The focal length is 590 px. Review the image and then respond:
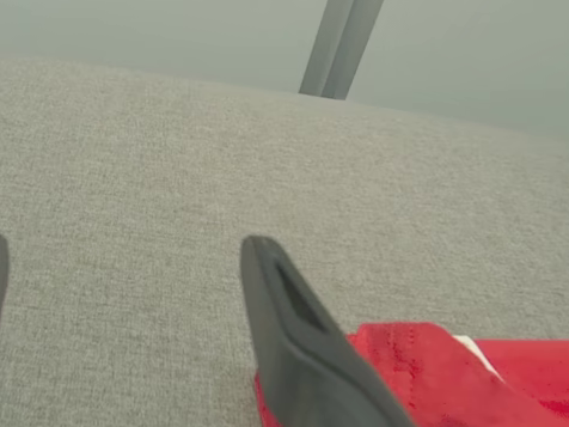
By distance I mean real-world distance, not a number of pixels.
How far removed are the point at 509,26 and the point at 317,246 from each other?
65.8cm

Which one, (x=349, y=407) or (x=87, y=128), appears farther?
(x=87, y=128)

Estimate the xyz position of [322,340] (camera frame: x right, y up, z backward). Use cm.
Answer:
(0.5, -1.8, -8.9)

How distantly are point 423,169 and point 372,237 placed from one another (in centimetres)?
9.1

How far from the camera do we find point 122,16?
0.70 meters

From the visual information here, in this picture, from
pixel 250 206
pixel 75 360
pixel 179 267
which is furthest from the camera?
pixel 250 206

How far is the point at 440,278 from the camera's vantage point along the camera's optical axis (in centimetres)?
29.3

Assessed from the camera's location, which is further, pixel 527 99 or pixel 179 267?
pixel 527 99

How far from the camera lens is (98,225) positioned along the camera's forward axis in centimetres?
25.3

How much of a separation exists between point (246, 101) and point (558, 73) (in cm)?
61.9

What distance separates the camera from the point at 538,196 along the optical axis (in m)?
0.39

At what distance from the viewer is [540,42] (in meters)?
0.86

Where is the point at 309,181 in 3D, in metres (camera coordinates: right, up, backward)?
(0.012, 0.017, -0.332)

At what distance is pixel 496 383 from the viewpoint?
21.1cm

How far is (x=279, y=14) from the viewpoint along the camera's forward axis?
755 millimetres

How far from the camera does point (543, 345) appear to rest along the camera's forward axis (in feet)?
0.86

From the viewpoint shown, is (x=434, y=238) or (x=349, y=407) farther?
(x=434, y=238)

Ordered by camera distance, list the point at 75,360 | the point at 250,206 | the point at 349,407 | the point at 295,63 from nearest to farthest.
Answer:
1. the point at 349,407
2. the point at 75,360
3. the point at 250,206
4. the point at 295,63

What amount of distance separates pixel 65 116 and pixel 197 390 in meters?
0.20

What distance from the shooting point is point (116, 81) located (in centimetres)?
38.5

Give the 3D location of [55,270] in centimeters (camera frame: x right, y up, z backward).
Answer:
(-8.9, -2.4, -22.2)

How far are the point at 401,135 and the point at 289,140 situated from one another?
0.272 feet

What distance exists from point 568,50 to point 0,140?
79.0cm
